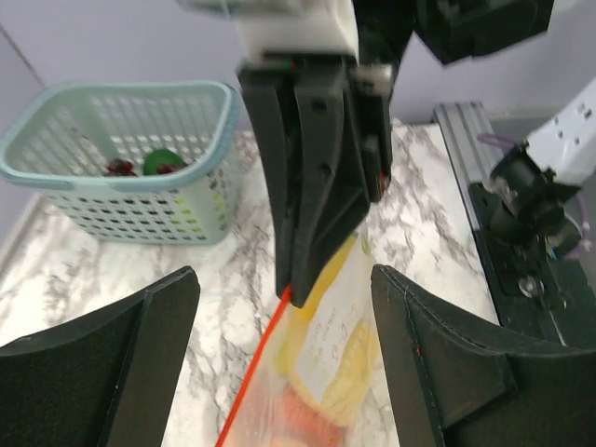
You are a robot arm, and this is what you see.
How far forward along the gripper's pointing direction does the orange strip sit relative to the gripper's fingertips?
0.8 inches

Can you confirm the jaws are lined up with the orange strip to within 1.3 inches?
no

